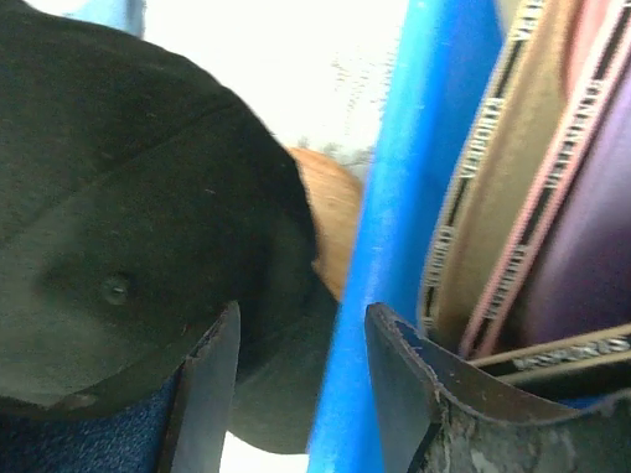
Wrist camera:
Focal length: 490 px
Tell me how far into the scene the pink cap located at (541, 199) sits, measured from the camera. About 12.1cm.
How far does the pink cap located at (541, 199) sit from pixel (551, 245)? roughly 1.4cm
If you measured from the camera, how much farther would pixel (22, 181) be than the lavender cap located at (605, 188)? Close to 3.7cm.
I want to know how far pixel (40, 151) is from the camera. That's 15.8cm.
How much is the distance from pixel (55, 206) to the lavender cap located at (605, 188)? ~16.6cm
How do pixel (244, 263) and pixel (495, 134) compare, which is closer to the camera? Pixel (495, 134) is closest.
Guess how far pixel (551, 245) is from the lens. 12.7cm, roughly.
